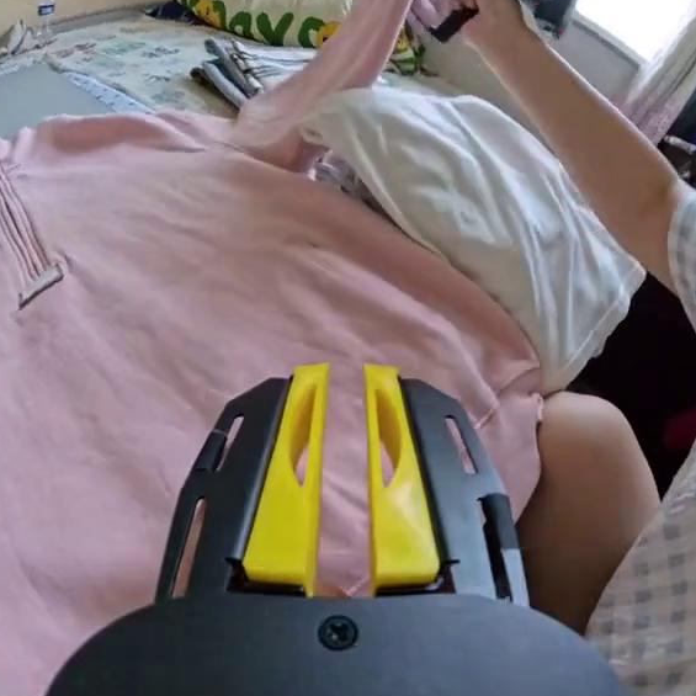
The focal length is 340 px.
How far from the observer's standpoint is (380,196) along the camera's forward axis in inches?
13.01

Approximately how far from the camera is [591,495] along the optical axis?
0.812 feet

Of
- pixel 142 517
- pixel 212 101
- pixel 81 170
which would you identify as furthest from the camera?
pixel 212 101

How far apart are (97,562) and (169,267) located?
23.8cm

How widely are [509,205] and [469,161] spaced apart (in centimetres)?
6.4

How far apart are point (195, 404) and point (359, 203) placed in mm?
266

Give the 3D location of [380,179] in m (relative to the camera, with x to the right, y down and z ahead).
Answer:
(0.032, -0.171, 0.326)

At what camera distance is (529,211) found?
34.2 cm

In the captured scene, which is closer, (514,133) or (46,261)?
(46,261)

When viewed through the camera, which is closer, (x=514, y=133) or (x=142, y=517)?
(x=142, y=517)

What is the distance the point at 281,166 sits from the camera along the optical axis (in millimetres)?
388

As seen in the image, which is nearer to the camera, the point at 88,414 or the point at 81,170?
the point at 88,414

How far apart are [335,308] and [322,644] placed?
0.890ft

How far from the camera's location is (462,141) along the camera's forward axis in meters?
0.34

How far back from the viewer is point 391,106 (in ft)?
1.04

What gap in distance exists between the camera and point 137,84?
536mm

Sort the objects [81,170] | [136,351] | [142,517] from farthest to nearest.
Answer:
[81,170] → [136,351] → [142,517]

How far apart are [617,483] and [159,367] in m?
0.40

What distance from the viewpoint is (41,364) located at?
0.642ft

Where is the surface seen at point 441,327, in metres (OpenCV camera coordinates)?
(0.086, -0.020, 0.312)

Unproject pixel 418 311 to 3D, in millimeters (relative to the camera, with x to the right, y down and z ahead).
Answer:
(65, -35, 317)

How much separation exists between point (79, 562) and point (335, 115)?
1.378 feet

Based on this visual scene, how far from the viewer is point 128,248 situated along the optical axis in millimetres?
277
